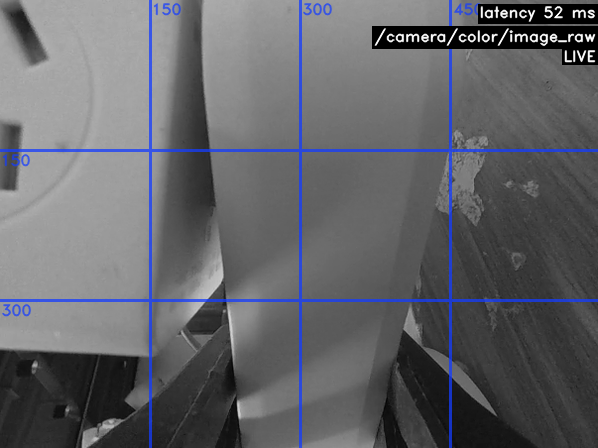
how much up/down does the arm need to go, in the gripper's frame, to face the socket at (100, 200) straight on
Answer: Roughly 2.1 in up.
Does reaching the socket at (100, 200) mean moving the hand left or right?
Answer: Looks like left.
